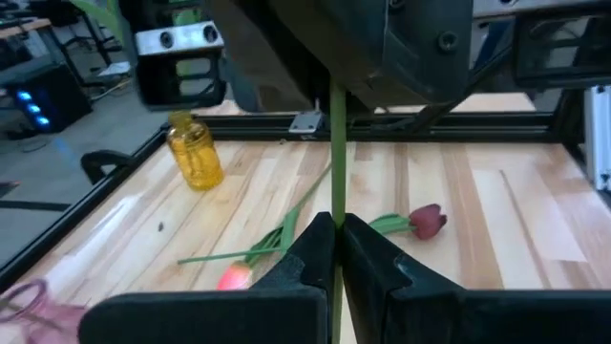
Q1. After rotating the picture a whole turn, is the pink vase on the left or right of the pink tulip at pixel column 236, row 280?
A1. left

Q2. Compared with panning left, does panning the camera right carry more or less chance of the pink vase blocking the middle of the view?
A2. less

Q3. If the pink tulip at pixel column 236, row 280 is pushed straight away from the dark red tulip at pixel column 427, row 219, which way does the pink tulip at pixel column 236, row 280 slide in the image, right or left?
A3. left

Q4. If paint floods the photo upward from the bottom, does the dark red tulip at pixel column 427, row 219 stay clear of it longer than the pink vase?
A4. yes

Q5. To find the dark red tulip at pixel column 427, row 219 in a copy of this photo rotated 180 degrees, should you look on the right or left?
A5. left

